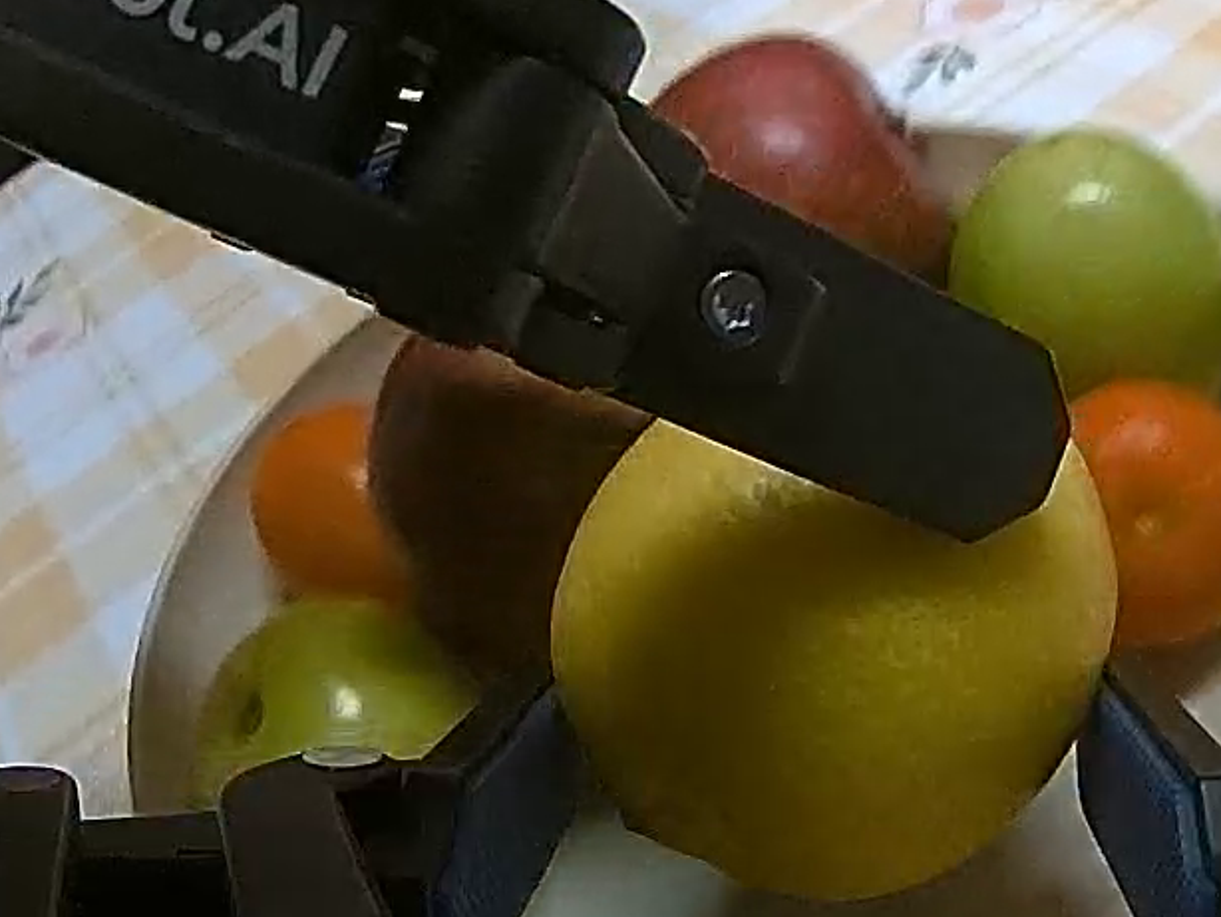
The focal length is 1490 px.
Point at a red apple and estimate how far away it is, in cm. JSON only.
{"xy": [792, 122], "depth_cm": 23.1}
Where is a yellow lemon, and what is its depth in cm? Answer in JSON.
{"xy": [824, 695], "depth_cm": 11.8}
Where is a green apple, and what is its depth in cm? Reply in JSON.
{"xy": [1090, 247], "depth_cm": 21.5}
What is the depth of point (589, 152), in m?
0.076
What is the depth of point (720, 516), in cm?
12.3
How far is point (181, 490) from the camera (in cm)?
29.6
